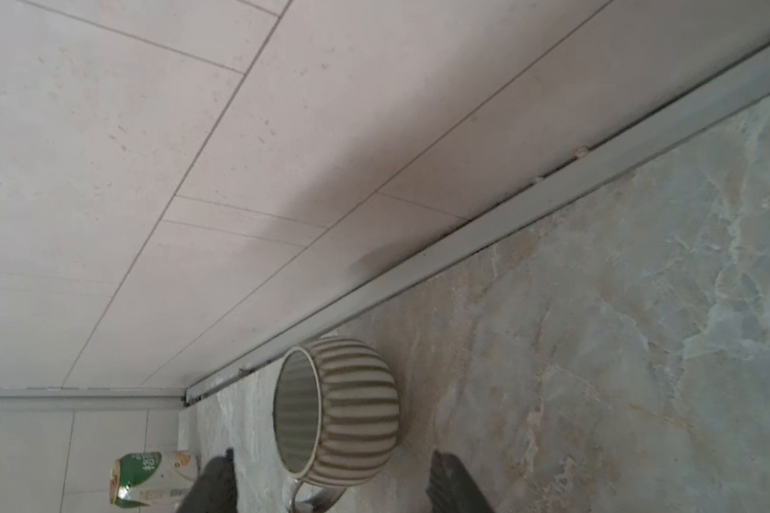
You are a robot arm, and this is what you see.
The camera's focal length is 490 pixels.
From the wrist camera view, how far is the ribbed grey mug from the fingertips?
About 26 cm.

